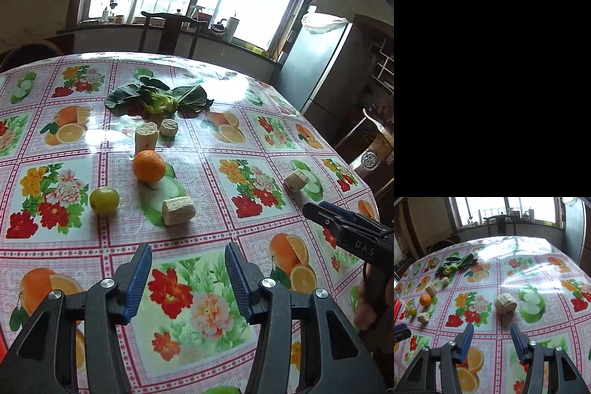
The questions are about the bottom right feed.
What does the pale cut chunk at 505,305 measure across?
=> About 36 mm, judging by the image.
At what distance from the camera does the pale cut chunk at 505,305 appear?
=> 144 mm from the camera.
